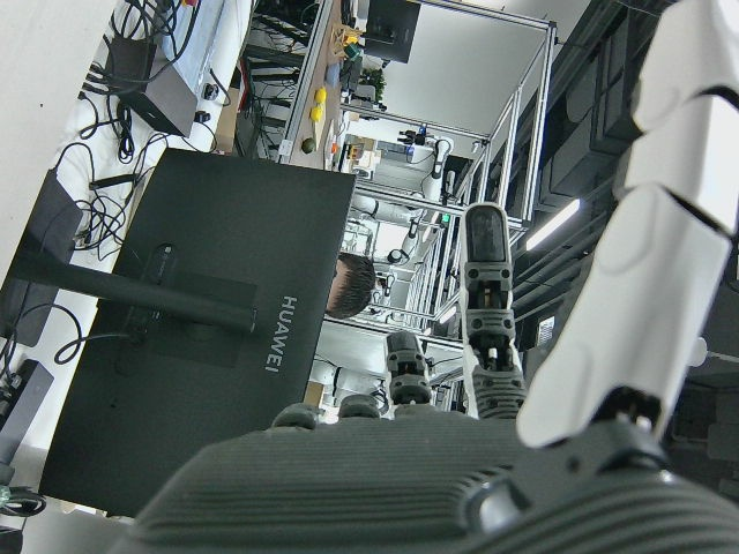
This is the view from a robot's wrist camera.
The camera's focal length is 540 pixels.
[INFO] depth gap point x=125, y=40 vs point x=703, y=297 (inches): 29.4
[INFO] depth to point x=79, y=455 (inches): 27.7
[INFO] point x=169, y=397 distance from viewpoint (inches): 28.2
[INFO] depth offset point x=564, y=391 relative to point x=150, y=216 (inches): -28.1
